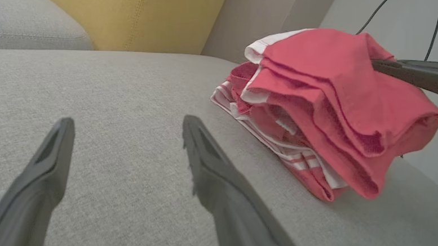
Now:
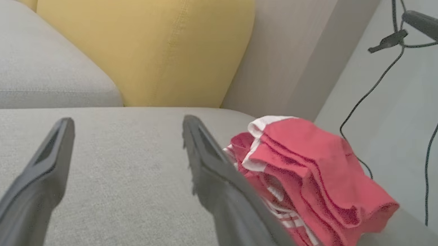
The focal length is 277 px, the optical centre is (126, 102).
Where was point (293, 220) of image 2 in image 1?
[306, 160]
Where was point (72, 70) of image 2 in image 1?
[32, 12]
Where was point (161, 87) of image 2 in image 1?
[137, 31]
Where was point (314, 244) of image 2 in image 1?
[332, 186]
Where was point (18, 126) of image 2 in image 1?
out of view
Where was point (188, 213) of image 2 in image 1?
[184, 159]
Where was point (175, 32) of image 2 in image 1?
out of view
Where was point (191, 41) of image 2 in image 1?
out of view
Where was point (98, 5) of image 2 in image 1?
out of view
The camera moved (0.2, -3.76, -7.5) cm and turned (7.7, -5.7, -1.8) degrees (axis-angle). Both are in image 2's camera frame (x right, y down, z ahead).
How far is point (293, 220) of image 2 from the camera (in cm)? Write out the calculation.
In image 1: (306, 160)
Lens distortion: small
Corrected for the turn = (306, 160) rotated by (-7.7, 5.7, 1.8) degrees = (354, 213)
Parallax in x = 354 − 293 = 61 px
Pixels from centre = 354 − 126 = 228 px
Depth = (focal length × move right − pixels from centre × move ahead) / parallax = (277 × 0.2 − 228 × (-7.5)) / 61 = (55.4 − (-1710)) / 61 = 1765.4 / 61 = 28.9 cm
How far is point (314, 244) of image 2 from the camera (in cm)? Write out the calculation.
In image 1: (332, 186)
Lens distortion: too large to triangulate
Depth ≈ 27.4 cm
